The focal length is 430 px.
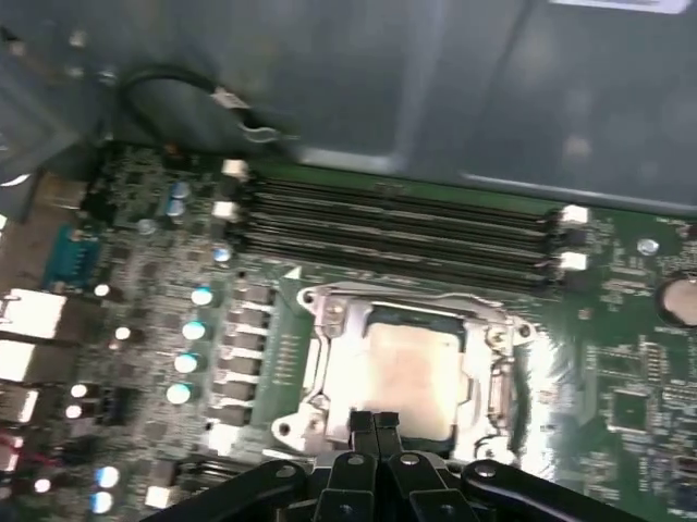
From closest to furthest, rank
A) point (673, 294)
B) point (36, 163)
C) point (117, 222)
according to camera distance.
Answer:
point (36, 163) → point (673, 294) → point (117, 222)

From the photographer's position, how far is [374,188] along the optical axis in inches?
7.94

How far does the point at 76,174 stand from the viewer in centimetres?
19.4

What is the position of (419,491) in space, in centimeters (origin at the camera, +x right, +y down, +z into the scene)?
(1.7, 5.1, 9.7)

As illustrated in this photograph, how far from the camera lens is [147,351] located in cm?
18.8

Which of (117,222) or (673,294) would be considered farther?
(117,222)

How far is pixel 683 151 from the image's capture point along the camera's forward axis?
15.2 cm

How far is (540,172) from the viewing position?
18.3 cm

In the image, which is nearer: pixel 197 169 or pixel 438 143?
pixel 438 143

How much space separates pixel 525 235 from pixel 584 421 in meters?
0.081

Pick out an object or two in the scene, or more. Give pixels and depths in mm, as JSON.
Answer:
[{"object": "cpu", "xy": [408, 374], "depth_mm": 175}, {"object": "cover", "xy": [327, 359], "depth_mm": 180}]

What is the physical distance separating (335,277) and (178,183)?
0.279ft

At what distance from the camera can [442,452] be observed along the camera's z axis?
0.168m

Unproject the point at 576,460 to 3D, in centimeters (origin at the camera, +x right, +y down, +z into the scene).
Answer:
(9.3, 7.8, 17.2)

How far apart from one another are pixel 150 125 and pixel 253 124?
0.144 feet

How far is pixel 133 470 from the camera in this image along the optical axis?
0.176m

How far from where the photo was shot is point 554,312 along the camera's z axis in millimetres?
186

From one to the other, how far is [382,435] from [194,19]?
5.65 inches
